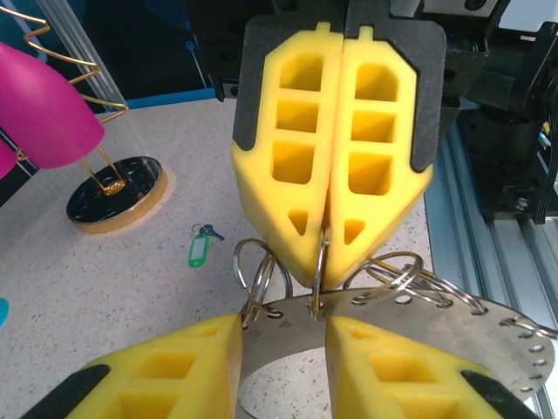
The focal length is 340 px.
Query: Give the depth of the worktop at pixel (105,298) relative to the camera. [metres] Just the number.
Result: 0.397
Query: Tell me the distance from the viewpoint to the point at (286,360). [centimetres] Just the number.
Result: 29.7
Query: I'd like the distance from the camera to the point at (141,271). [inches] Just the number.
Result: 16.3
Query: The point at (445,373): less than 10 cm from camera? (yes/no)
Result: Yes
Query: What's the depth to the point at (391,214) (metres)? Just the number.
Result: 0.081
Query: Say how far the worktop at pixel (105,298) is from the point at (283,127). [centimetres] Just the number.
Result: 38.9
